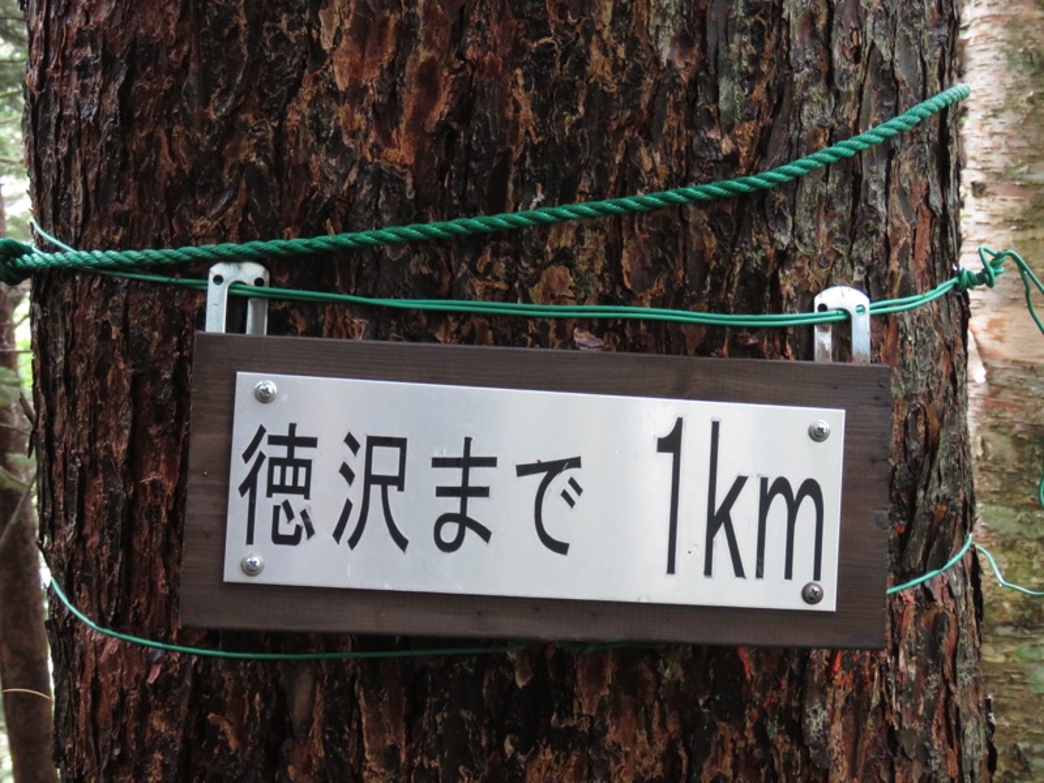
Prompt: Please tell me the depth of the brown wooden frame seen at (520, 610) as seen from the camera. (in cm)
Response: Roughly 81 cm.

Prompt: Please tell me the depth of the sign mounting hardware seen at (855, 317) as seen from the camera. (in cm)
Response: Roughly 86 cm.

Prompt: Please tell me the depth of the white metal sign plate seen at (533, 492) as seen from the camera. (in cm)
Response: Roughly 80 cm.

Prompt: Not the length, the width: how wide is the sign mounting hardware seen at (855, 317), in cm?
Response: Roughly 3 cm.

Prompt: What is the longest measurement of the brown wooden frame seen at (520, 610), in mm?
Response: Roughly 337 mm.

